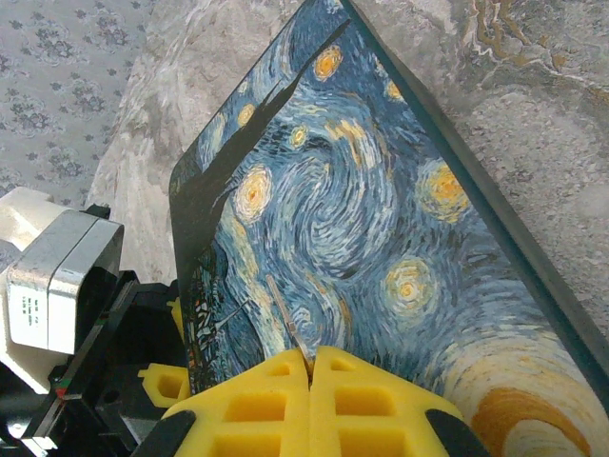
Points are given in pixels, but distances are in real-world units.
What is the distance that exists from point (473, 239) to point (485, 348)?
0.024m

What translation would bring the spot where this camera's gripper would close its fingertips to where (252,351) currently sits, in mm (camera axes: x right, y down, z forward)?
(-19, 6, 33)

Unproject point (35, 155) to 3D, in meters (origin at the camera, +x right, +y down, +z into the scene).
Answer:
(-0.427, -0.116, 0.581)

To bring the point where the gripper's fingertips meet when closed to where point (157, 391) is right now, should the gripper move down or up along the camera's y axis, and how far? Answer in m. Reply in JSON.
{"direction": "down", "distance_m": 0.033}

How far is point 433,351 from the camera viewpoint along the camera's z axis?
8.4 centimetres

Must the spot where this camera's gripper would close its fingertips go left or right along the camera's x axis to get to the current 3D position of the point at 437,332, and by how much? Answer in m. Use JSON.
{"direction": "right", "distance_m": 0.029}

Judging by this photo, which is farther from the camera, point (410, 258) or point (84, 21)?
point (84, 21)

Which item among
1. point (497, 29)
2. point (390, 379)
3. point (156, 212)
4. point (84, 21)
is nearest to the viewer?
point (390, 379)

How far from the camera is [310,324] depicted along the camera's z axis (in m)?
0.112

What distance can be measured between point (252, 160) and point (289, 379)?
0.097 metres

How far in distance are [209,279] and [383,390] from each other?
3.93 inches

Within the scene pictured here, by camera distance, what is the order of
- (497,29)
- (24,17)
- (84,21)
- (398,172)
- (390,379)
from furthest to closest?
(84,21), (24,17), (497,29), (398,172), (390,379)

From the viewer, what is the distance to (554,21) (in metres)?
0.154

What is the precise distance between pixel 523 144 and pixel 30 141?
2.211ft

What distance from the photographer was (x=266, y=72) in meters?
0.157

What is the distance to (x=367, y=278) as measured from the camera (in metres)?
0.101

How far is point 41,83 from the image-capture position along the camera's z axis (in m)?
0.560

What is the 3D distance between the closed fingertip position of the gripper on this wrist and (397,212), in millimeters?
46

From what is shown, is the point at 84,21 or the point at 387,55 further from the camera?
the point at 84,21

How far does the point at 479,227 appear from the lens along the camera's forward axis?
0.273ft

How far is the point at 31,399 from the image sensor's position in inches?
6.50

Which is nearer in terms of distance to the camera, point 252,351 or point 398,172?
point 398,172

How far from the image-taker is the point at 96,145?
2.068 ft

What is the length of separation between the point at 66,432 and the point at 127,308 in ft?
0.186

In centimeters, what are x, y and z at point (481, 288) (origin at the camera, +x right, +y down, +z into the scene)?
(3.8, 1.3, 8.0)

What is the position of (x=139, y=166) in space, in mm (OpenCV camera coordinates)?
(-204, -77, 453)

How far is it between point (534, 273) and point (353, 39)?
0.092 meters
